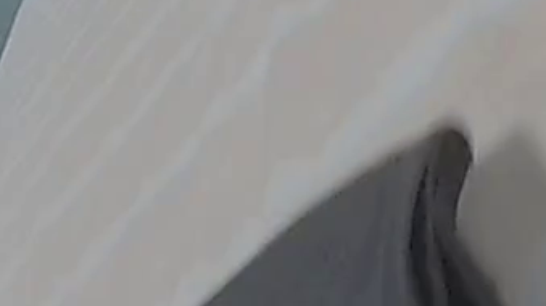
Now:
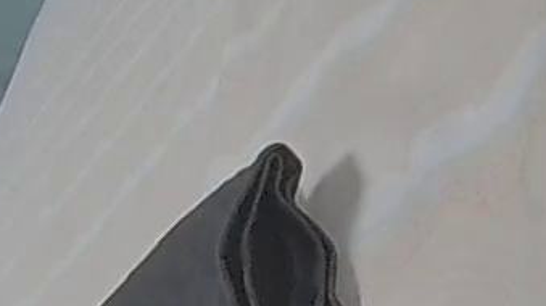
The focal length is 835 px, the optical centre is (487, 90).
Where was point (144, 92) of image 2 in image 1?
[161, 77]
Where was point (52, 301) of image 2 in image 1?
out of view
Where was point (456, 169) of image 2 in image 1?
out of view
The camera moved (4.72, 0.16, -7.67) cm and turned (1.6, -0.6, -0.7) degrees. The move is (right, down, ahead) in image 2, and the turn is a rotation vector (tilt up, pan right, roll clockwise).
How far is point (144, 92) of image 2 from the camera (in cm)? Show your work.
In image 1: (161, 77)
Lens distortion: too large to triangulate
Estimated depth ~ 46.9 cm
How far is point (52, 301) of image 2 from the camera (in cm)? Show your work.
In image 1: out of view, so can't triangulate
Estimated depth ~ 41.8 cm
